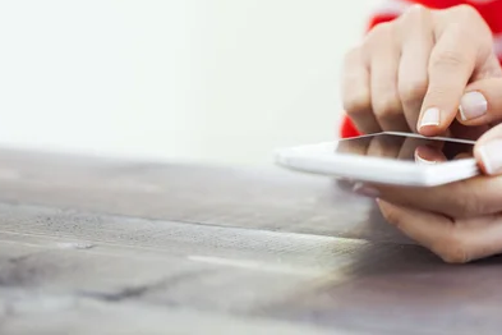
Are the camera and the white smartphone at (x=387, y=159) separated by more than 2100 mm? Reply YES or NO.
NO
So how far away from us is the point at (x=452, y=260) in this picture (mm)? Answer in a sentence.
The point at (x=452, y=260) is at a depth of 884 mm.
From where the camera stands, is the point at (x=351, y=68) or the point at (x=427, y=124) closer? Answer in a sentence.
Looking at the point at (x=351, y=68) and the point at (x=427, y=124), what sits nearer the lens is the point at (x=427, y=124).
